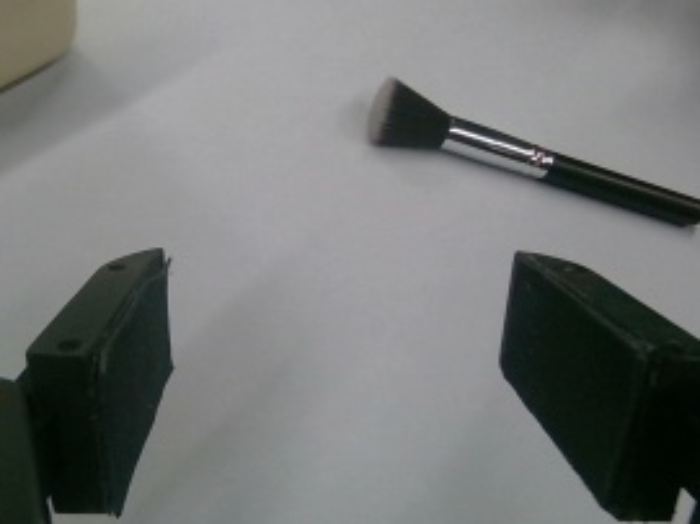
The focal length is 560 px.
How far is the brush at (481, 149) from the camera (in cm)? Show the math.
Physical size ≈ 13.2 cm
Edge pixels: (373, 106), (656, 218)
Size in pixels = √((656 − 373)² + (218 − 106)²) = 304 px
Distance = focal length × physical size ÷ size in pixels = 560 × 13.2 ÷ 304 = 24.3 cm
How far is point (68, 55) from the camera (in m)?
0.224
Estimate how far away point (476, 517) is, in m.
0.161
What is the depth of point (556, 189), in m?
0.239
